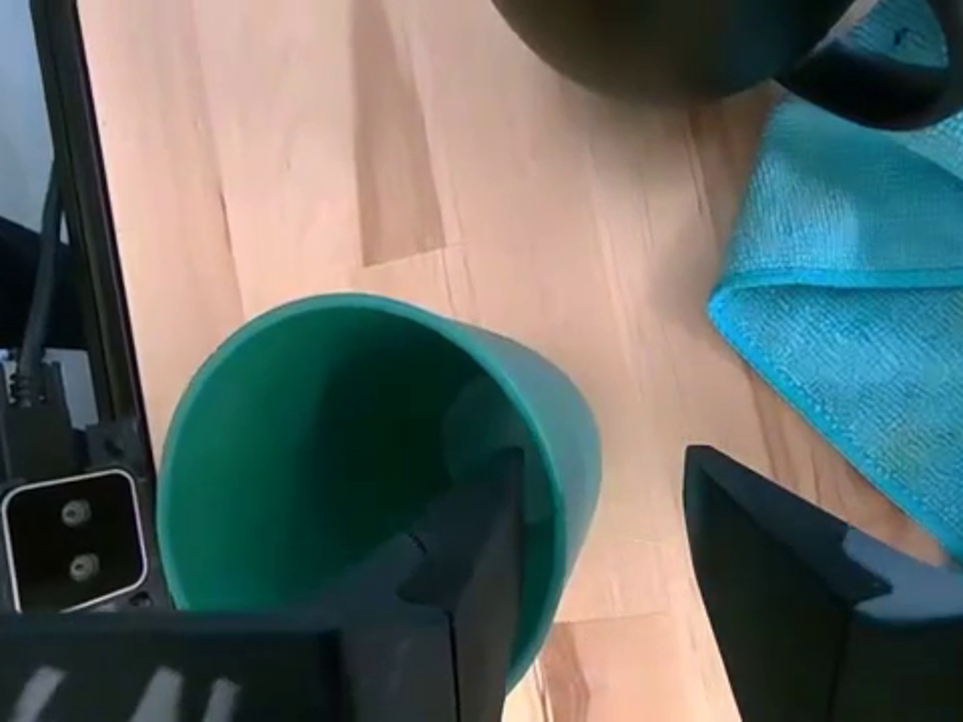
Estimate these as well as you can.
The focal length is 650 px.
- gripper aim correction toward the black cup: right by 2 cm / up by 7 cm
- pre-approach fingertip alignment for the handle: right by 6 cm / up by 6 cm
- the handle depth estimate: 14 cm
